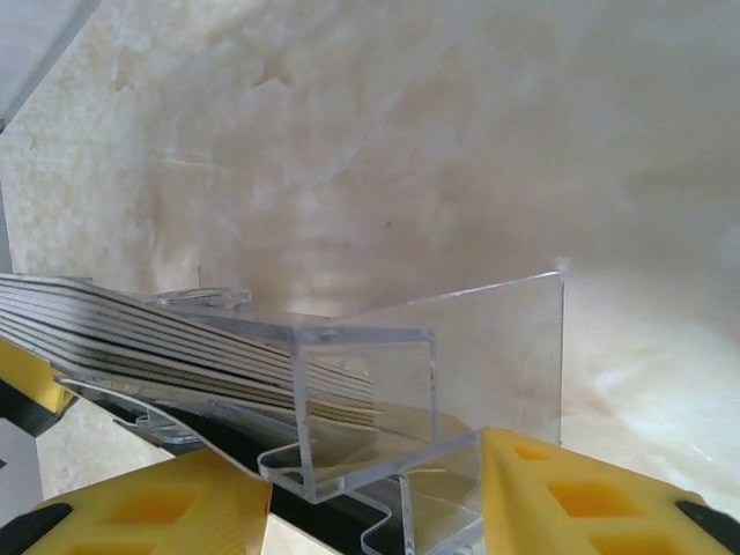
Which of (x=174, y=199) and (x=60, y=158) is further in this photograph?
(x=60, y=158)

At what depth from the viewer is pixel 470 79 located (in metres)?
0.14

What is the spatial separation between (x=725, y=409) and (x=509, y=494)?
7.2 centimetres

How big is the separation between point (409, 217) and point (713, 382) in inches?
3.85

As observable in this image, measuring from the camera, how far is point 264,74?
0.20 m

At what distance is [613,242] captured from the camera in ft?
0.39

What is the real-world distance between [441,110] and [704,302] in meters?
0.09

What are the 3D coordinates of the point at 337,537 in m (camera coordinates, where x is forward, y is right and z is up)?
(0.085, -0.006, -0.048)

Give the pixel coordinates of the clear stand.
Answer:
[497, 347]

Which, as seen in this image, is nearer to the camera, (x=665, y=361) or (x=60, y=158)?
(x=665, y=361)

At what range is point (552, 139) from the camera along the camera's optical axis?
12.7 centimetres

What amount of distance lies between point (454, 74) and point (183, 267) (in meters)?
0.19

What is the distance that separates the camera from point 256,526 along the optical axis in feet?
0.27

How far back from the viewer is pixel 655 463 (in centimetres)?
11.7

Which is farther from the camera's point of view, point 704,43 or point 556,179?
point 556,179

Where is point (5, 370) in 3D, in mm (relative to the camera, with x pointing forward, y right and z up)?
(211, -172, -41)

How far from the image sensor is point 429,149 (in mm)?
152

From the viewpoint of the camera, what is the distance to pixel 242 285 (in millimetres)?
229
